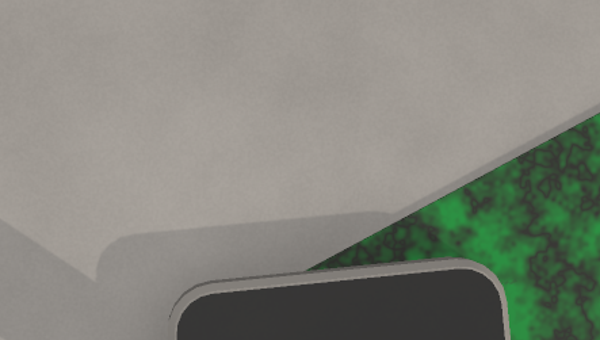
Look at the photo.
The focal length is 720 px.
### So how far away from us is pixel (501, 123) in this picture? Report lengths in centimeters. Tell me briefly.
Depth: 17.5 centimetres.

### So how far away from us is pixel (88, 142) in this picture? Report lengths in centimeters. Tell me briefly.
Depth: 15.9 centimetres.

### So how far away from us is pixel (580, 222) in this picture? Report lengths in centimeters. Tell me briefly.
Depth: 17.6 centimetres.

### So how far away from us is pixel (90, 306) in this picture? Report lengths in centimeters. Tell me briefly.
Depth: 15.8 centimetres.

